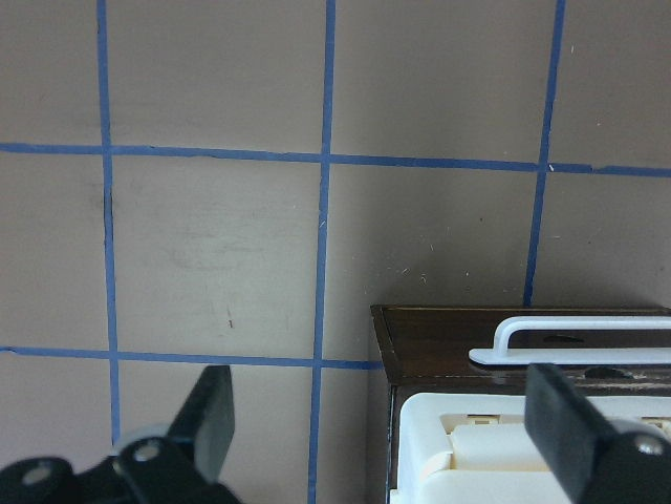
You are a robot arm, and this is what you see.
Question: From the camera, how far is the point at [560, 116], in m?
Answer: 0.532

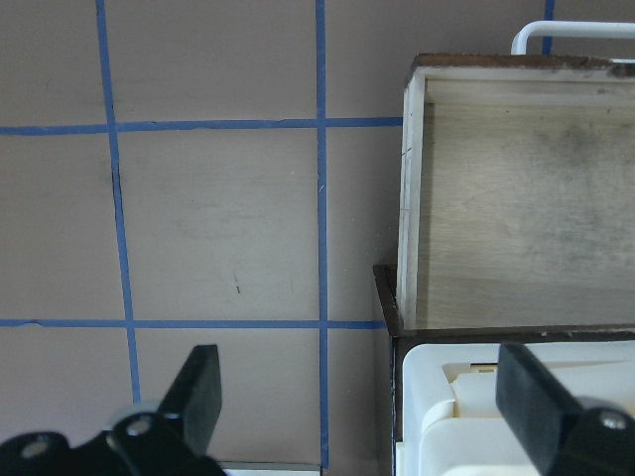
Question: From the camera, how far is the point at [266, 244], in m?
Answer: 0.545

